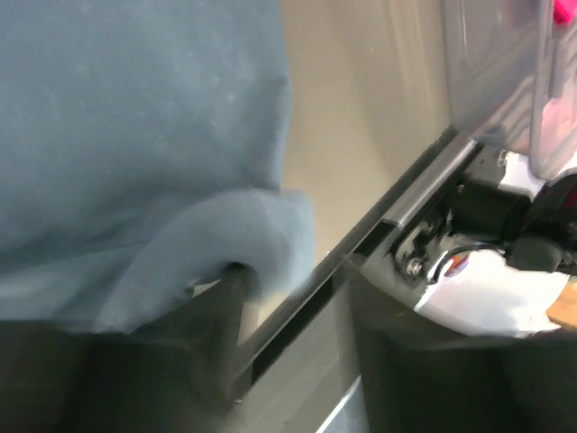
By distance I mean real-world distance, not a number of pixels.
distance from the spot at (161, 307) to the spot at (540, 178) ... 30.0 cm
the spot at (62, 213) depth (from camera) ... 15.7 cm
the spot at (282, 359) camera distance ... 28.3 cm
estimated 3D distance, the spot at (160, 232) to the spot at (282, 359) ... 16.5 cm
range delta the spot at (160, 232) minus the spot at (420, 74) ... -11.2 cm
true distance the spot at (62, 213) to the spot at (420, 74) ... 26.9 cm
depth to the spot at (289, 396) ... 30.2 cm
